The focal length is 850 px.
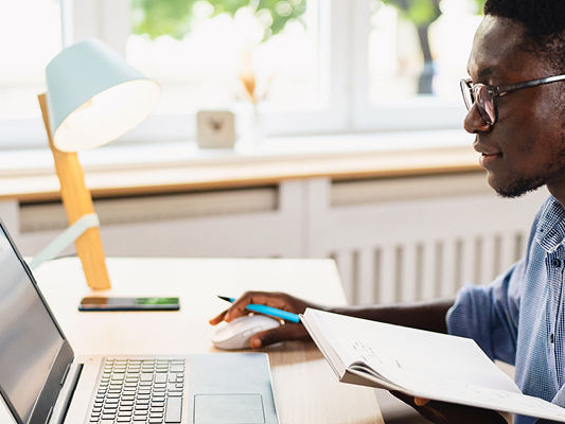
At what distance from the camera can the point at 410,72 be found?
2730 mm

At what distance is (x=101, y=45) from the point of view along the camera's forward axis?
4.30 feet

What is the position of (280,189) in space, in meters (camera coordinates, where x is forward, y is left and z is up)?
(2.19, 0.01, 0.06)

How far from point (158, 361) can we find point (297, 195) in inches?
44.1

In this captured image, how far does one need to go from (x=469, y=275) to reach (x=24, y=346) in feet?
5.81

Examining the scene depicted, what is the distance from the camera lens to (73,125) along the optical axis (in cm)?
137

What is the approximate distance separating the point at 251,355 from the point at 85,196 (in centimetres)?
46

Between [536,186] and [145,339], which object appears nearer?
[536,186]

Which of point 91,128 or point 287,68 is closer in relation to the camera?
point 91,128

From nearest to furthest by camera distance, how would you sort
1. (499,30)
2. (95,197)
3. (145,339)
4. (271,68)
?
(499,30), (145,339), (95,197), (271,68)

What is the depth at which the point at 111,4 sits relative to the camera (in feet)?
7.50

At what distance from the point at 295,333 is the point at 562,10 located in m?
0.58

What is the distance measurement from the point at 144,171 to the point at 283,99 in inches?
24.2

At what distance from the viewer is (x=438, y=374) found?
1.02m

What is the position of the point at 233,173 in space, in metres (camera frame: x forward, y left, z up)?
(2.13, 0.12, 0.10)

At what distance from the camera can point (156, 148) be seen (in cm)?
234

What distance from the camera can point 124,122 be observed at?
139 centimetres

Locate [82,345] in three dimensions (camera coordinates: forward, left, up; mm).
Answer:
(1218, 285, -189)

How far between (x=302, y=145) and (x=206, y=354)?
131cm

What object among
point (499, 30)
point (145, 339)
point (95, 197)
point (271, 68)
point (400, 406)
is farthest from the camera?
point (271, 68)

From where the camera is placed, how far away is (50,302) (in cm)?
140

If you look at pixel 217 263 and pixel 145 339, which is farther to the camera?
pixel 217 263

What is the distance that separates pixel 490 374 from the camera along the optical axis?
108 centimetres
